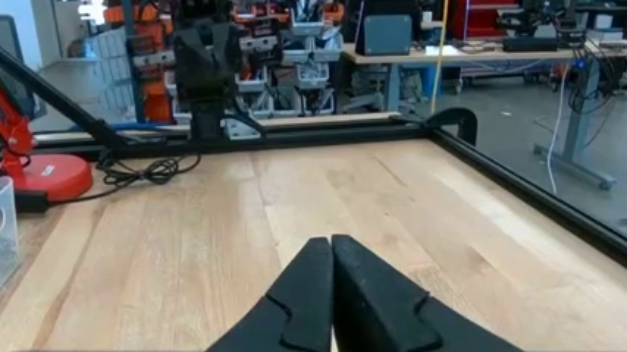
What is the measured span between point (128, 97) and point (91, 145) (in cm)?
224.3

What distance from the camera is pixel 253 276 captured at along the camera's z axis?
0.420 m

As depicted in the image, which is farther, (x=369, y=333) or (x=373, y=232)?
(x=373, y=232)

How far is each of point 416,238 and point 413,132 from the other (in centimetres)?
35.1

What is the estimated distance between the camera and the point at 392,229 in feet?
1.662

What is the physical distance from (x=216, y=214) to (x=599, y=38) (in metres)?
2.824

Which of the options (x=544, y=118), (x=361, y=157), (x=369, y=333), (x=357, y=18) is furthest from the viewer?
(x=544, y=118)

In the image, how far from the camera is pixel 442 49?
240.5 centimetres

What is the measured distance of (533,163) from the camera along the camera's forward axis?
3.142 meters

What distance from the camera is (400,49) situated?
7.750 feet

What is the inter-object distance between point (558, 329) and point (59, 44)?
5.339m

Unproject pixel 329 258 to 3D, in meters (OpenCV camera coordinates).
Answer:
(0.003, 0.016, 0.090)

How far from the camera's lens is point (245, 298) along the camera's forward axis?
390 mm

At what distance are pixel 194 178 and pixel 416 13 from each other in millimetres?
2024

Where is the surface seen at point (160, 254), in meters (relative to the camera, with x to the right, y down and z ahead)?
(-0.149, 0.077, 0.452)

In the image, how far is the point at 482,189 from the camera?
2.001ft

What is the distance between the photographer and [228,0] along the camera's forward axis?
0.575 meters

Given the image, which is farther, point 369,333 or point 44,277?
point 44,277

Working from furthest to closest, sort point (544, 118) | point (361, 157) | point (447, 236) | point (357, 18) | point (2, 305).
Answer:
point (544, 118)
point (357, 18)
point (361, 157)
point (447, 236)
point (2, 305)

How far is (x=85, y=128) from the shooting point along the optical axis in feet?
2.229

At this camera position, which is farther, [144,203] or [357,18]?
[357,18]

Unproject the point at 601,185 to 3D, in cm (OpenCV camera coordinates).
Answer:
(163.4, 5.4, 280.0)

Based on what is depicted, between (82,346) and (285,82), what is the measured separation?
216.6 centimetres
